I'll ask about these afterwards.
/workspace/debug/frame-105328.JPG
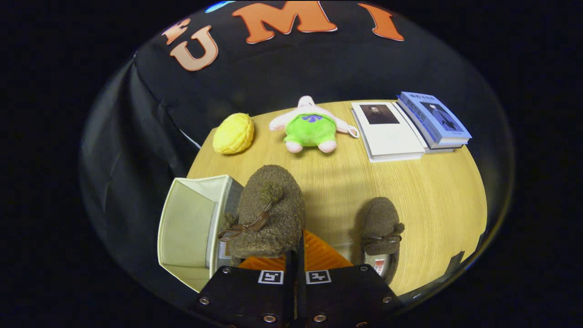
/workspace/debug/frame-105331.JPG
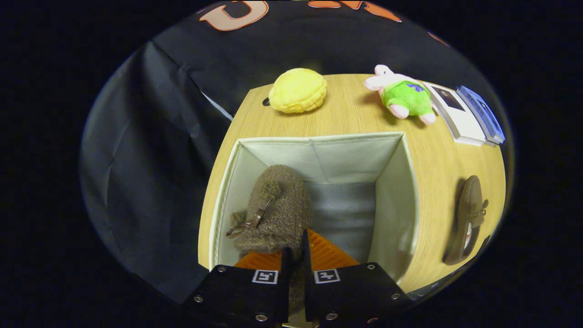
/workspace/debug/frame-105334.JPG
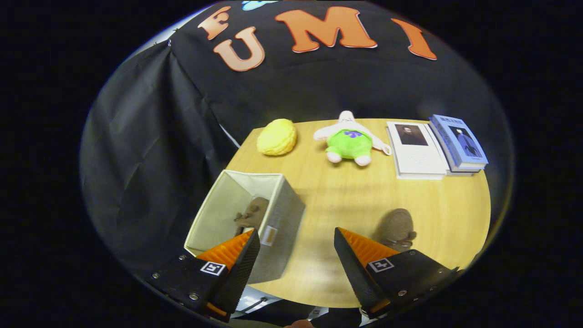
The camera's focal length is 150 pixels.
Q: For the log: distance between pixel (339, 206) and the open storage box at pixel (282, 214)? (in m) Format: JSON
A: {"value_m": 0.175}
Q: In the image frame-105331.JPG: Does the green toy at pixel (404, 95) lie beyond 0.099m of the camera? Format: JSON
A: {"value": true}
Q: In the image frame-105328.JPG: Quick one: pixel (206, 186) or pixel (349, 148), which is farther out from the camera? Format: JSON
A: {"value": "pixel (349, 148)"}
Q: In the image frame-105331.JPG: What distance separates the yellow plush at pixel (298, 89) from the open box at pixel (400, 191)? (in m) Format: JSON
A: {"value_m": 0.321}
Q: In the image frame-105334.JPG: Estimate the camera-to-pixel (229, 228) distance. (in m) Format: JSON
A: {"value_m": 0.368}
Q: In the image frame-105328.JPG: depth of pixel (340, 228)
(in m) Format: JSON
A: {"value_m": 0.294}
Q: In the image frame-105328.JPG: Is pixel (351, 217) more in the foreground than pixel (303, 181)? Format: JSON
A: {"value": true}
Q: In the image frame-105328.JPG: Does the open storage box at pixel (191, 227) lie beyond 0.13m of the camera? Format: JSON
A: {"value": true}
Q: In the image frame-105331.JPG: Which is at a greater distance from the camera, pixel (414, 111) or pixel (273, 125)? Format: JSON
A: {"value": "pixel (273, 125)"}
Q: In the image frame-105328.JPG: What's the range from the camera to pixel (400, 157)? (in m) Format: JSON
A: {"value_m": 0.333}
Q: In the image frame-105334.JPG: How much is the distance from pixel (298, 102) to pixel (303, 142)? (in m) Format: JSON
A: {"value_m": 0.285}
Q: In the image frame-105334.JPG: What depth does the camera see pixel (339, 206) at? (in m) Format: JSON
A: {"value_m": 0.384}
